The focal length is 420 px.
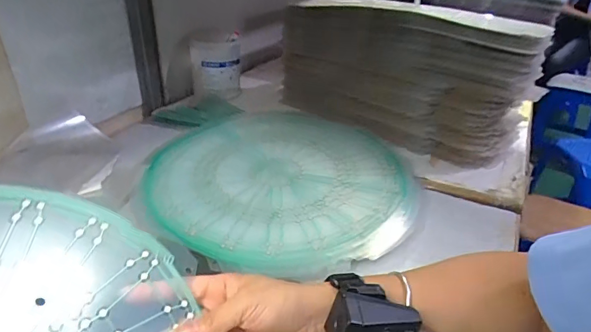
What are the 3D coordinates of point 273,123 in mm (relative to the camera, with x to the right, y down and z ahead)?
(-38, -74, 731)

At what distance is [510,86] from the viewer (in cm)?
57.6

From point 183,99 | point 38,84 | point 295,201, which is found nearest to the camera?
point 295,201

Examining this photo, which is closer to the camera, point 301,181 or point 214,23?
point 301,181

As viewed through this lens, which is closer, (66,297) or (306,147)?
(66,297)

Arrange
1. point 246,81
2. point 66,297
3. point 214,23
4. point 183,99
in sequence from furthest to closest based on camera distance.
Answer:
point 214,23 > point 246,81 > point 183,99 > point 66,297

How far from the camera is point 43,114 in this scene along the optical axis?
60.4 cm

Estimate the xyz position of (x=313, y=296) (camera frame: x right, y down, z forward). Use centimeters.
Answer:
(1.4, 10.6, 34.3)

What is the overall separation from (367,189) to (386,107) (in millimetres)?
208

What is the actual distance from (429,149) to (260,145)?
0.872 feet

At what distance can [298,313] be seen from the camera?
32.5 cm

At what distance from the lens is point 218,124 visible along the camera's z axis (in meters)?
0.723

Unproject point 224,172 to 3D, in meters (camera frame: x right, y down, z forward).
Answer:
(-0.100, 0.009, 0.595)

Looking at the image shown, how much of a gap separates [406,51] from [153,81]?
44.6 centimetres

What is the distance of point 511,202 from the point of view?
1.835 feet

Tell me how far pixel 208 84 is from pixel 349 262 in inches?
21.15

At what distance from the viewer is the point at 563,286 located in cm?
28.4

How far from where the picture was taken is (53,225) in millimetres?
335

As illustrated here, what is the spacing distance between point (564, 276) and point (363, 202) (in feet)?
0.879

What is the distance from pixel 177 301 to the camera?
0.335 meters

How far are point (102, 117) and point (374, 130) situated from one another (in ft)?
1.464

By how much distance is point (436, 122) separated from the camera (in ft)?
2.167

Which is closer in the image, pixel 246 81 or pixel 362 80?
pixel 362 80
